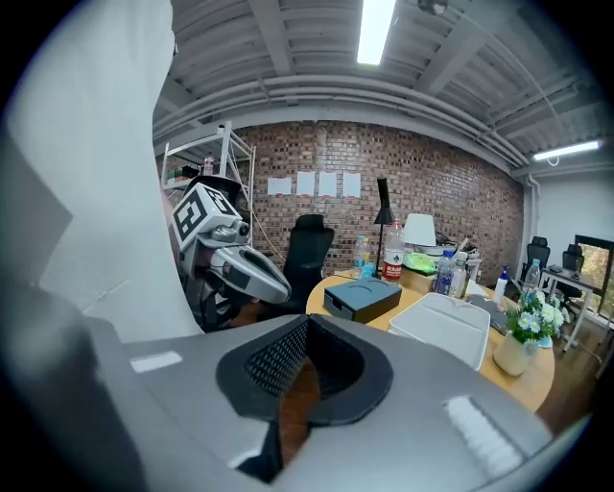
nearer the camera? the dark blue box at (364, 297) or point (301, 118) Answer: The closer one is the dark blue box at (364, 297).
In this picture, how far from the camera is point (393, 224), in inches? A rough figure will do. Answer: I'd say 24 inches.
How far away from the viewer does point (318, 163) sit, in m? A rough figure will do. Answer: 1.70 meters or so.
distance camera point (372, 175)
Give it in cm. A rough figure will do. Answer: Close to 165 centimeters.
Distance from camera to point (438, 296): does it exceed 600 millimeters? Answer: No
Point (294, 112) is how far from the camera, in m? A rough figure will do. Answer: Depth: 1.55 meters.
